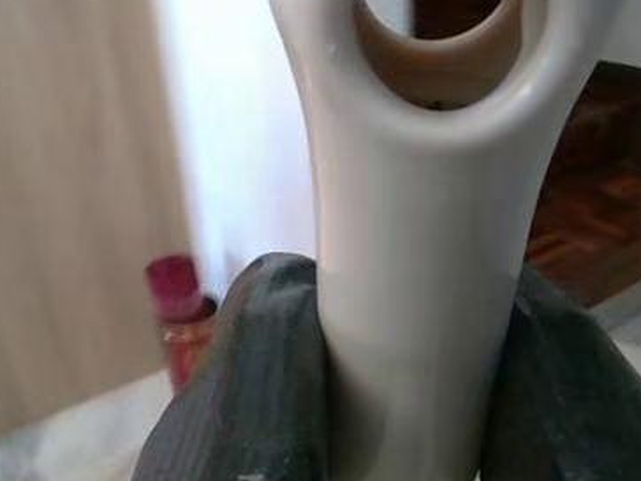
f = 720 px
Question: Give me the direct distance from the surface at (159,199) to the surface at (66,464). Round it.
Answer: 43 cm

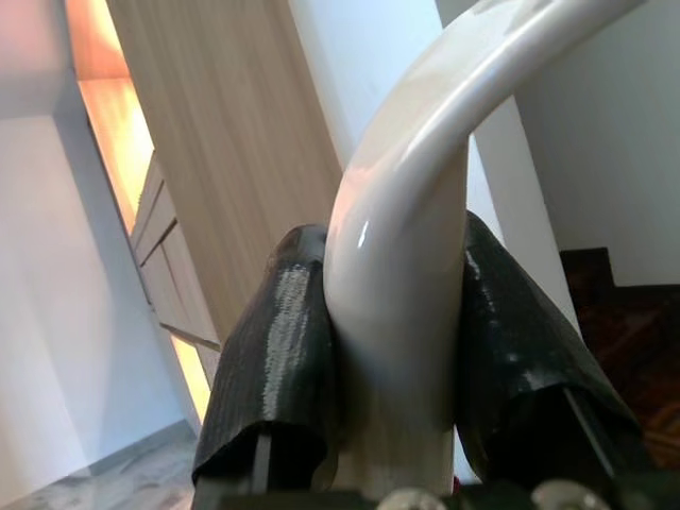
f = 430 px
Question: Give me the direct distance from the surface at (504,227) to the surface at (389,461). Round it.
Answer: 73 cm

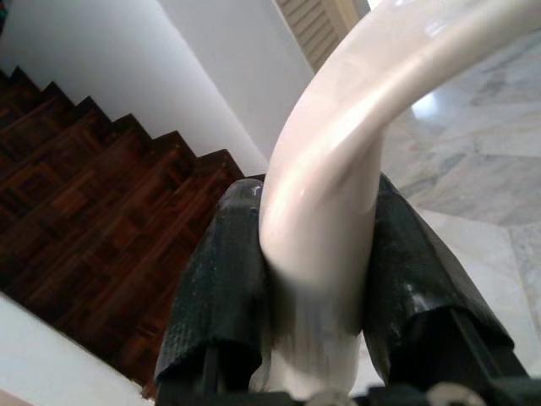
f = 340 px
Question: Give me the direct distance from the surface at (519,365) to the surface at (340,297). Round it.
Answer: 5 cm

